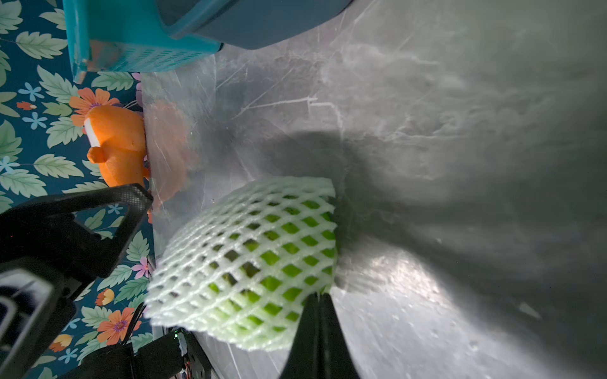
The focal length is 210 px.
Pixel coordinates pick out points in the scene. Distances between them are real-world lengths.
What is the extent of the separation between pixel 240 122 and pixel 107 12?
10.8 cm

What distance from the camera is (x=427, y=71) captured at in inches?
3.98

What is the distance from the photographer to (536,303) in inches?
3.29

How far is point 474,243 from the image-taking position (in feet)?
0.31

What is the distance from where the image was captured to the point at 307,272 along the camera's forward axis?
0.353ft

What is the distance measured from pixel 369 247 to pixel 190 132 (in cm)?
30.1

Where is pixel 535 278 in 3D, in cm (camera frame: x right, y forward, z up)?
(8.7, 8.3, -3.4)

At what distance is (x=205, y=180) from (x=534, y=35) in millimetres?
316

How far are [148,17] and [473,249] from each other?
0.25m

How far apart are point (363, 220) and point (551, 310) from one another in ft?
0.27

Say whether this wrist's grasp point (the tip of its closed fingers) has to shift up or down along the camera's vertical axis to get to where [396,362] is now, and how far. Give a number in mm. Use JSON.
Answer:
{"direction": "down", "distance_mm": 47}

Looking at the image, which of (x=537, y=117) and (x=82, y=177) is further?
(x=82, y=177)

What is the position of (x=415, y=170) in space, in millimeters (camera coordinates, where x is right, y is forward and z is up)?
(52, 109, 7)

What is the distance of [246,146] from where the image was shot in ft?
0.70

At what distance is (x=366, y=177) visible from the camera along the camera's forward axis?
127mm

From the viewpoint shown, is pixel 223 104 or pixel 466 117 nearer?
pixel 466 117

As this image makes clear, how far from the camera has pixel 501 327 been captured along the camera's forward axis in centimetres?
9.1

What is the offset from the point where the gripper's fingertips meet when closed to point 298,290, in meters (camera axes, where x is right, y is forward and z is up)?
(-0.008, 0.009, 0.002)

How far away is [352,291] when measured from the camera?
14.1 centimetres

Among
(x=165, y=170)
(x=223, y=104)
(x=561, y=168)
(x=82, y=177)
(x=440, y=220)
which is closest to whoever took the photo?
(x=561, y=168)

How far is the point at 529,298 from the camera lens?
0.09 meters

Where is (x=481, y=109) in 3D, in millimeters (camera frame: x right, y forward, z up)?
(70, 89, 29)

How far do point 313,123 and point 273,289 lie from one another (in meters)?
0.10

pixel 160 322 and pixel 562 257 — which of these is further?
pixel 160 322

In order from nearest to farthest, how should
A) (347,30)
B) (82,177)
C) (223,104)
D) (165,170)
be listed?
1. (347,30)
2. (223,104)
3. (165,170)
4. (82,177)

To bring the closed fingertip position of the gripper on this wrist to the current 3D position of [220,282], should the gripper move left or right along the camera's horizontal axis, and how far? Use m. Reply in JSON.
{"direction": "left", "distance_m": 0.046}

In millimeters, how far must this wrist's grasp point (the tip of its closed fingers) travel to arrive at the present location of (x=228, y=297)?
42
